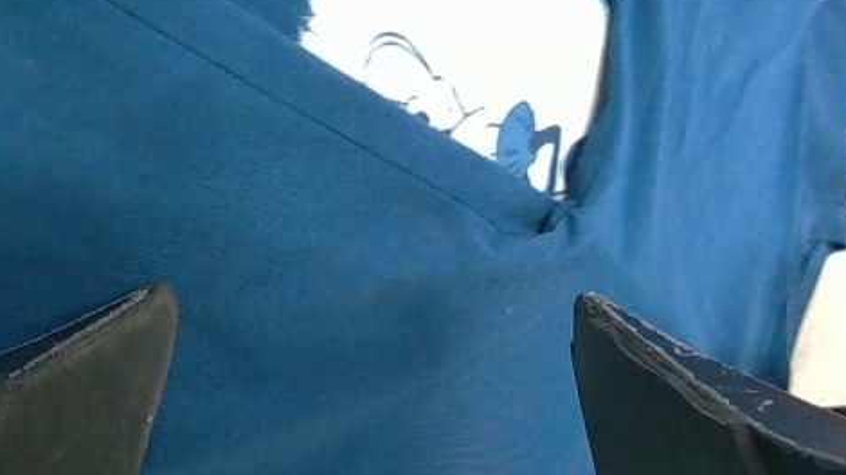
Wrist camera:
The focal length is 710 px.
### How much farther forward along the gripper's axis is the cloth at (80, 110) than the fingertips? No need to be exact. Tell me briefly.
20 mm along the approach axis.

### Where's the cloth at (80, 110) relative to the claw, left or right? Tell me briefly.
Confirmed: left.

